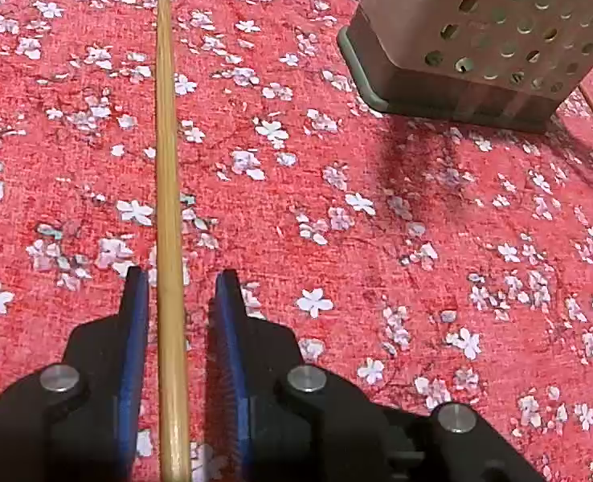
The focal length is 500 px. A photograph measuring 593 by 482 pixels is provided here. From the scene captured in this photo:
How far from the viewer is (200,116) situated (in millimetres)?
165

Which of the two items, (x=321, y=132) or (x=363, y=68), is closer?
(x=321, y=132)

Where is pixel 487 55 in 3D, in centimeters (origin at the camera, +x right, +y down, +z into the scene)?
(8.5, -7.4, 19.0)

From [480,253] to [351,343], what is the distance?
0.070m

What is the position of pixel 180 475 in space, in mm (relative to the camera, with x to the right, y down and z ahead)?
(-23, 54, 101)

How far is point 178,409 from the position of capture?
108 millimetres

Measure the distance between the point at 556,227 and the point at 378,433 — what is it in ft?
0.567

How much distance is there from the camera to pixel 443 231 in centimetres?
17.7

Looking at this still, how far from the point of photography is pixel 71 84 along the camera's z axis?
151 mm

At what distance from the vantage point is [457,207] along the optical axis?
0.187 metres

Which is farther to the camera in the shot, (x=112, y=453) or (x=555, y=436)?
(x=555, y=436)

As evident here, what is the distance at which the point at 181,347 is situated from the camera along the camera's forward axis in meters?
0.117

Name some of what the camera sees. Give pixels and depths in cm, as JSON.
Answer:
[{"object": "beige perforated plastic utensil holder", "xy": [505, 4], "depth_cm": 16.5}, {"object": "pale wooden chopstick", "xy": [165, 140], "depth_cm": 15.0}]

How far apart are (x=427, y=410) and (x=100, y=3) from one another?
19.7cm

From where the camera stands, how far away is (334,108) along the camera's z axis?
0.631 feet

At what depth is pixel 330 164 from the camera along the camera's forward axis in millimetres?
175

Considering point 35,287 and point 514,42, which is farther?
point 514,42

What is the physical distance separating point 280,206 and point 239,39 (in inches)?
3.39
